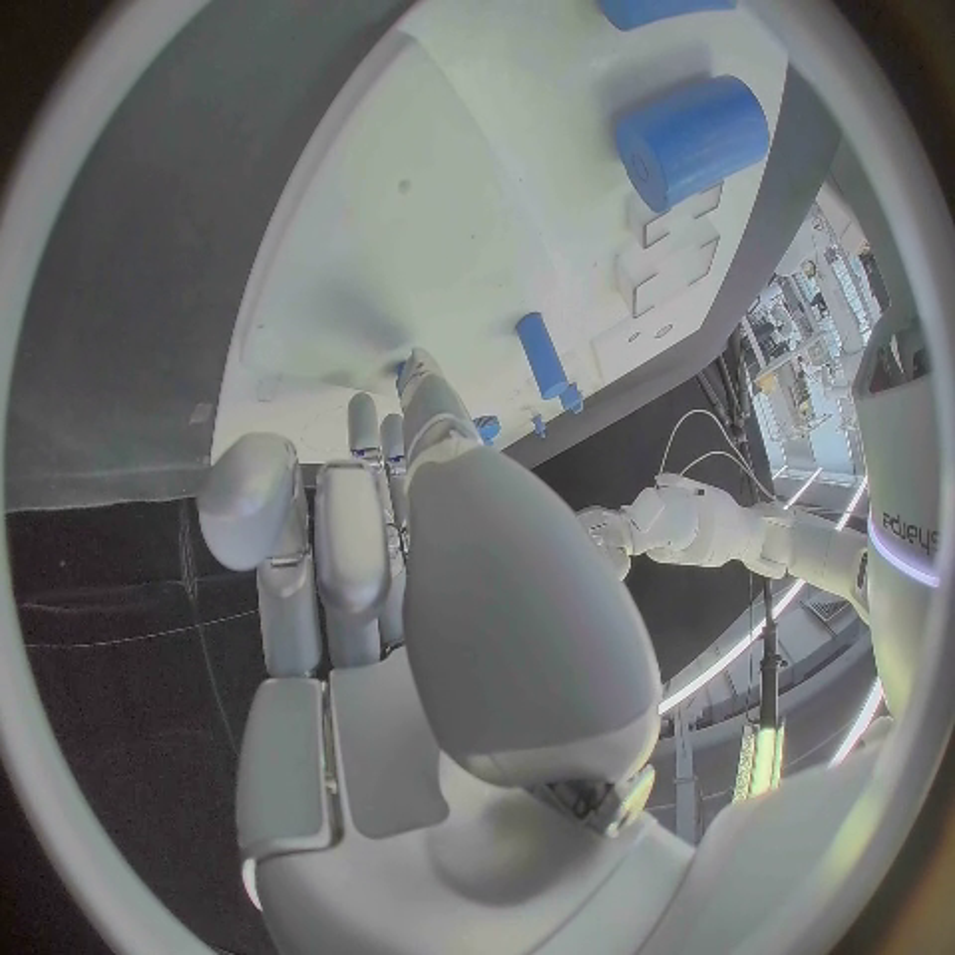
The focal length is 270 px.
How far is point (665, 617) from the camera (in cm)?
81.3
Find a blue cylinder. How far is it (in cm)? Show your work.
Pixel: (542, 357)
Opposite edges: (527, 314), (557, 394)
Span in the image = √((557 - 527)² + (394 - 314)²) = 85 px
True span ≈ 4.1 cm
Distance = focal length × true span / span in the image = 270 × 4.1 / 85 = 13.0 cm
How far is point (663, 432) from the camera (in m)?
0.644
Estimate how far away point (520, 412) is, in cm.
32.0
